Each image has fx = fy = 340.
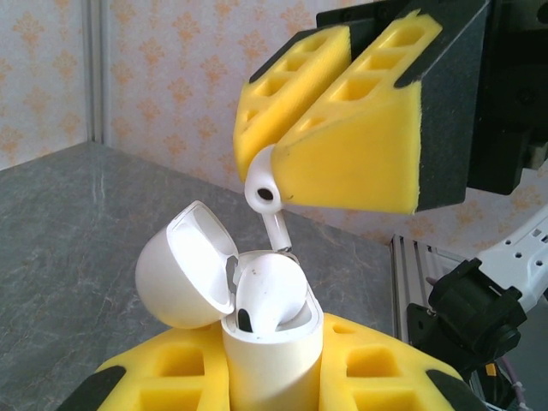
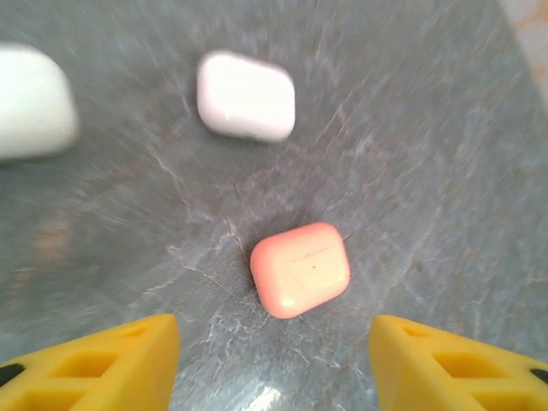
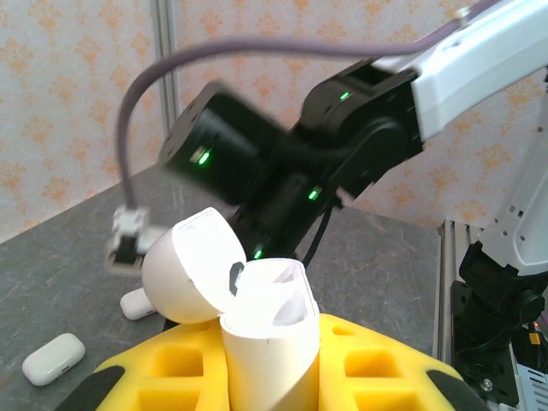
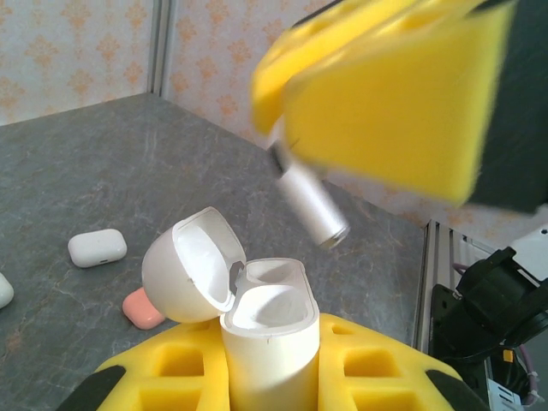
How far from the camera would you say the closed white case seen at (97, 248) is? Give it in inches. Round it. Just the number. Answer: 15
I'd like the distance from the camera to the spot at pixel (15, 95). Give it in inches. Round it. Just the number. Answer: 22
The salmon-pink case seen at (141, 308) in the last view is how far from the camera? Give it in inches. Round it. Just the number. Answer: 13
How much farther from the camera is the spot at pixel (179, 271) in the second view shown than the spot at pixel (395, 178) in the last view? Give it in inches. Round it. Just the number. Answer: 4
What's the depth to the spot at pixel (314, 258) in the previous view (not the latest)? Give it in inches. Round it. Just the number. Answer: 24
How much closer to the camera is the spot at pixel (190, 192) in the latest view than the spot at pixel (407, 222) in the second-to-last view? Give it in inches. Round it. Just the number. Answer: 9
